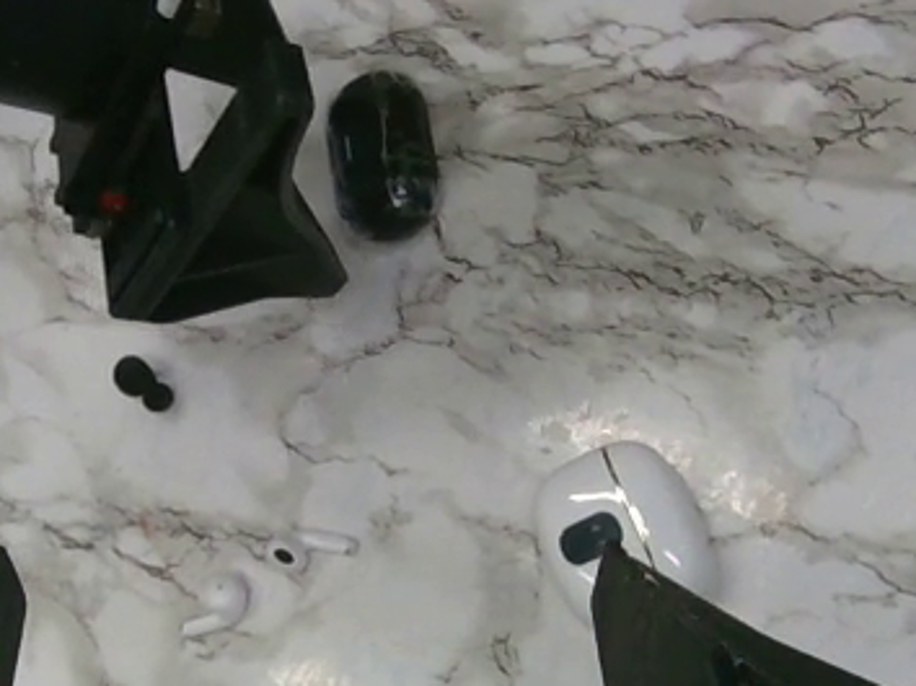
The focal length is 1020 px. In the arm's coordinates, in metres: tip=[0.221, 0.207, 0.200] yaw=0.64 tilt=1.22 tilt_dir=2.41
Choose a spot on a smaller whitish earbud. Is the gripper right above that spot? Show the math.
Smaller whitish earbud: pixel (226, 594)
Spot straight below the gripper: (616, 666)
Offset right in the image: about -0.135 m
Offset up in the image: about 0.031 m
Image right, in the arm's axes = (cos(yaw), sin(yaw)) = (cos(0.64), sin(0.64)) = (0.802, 0.597)
Image up, in the arm's axes = (-sin(yaw), cos(yaw)) = (-0.597, 0.802)
Move = offset right * image right + offset up * image up = -0.135 * (0.802, 0.597) + 0.031 * (-0.597, 0.802) = (-0.127, -0.056) m
Target = tip + move = (0.221, 0.207) + (-0.127, -0.056) = (0.094, 0.151) m
Distance to move = sqrt((-0.127)^2 + (-0.056)^2) = 0.139 m
Lined up (within 0.02 m)? 0.139 >= 0.02, so no
